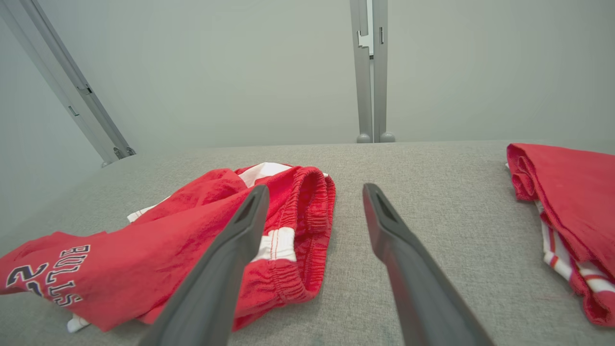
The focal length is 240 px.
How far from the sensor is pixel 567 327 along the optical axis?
14.1 centimetres

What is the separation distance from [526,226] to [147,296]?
1.047 ft

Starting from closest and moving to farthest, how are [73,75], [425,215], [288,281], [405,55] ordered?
[288,281], [425,215], [405,55], [73,75]

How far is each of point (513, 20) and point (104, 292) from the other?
2.452ft

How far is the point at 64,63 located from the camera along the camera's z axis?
2.492 feet

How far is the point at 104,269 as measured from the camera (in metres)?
0.169

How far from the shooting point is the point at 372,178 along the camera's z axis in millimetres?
302

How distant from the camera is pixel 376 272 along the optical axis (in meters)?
0.197

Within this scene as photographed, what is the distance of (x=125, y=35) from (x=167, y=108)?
0.782ft

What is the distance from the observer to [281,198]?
203 mm

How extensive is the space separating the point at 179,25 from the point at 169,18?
0.105 ft

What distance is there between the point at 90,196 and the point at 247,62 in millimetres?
475

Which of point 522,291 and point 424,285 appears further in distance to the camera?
point 522,291

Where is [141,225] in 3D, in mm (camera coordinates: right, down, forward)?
(-144, 46, 203)

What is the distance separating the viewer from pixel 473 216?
0.225 meters

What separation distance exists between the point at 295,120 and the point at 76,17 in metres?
0.760

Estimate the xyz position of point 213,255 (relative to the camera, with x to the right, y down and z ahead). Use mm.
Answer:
(-28, 25, 71)

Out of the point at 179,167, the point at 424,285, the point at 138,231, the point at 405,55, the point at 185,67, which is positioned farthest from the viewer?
the point at 185,67

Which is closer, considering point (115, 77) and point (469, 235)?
point (469, 235)

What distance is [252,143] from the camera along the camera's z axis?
2.639 feet

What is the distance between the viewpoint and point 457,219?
225 mm

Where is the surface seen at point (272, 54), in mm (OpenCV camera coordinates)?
(-92, -310, 619)

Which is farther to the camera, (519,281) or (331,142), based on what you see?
(331,142)
